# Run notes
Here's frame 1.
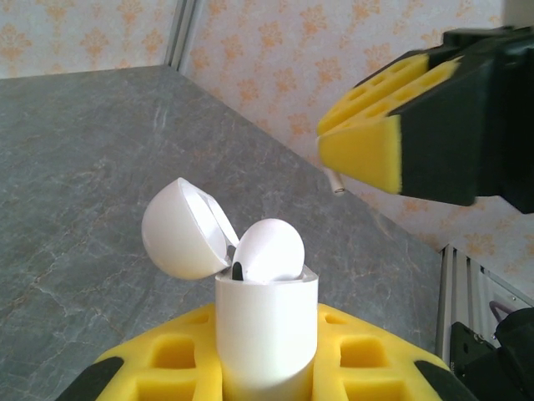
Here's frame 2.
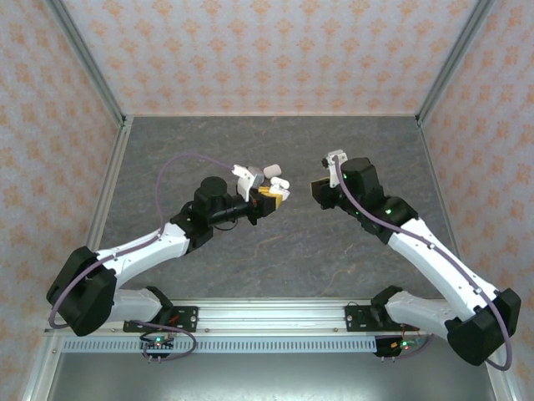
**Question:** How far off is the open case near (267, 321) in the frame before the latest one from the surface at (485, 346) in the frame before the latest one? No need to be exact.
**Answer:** 541 millimetres.

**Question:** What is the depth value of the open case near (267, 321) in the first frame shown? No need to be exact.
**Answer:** 58 millimetres.

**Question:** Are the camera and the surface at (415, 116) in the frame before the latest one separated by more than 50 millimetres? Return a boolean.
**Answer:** True

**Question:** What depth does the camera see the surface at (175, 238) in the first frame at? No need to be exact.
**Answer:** 61 millimetres.

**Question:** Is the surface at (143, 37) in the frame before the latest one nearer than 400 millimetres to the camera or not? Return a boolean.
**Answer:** False

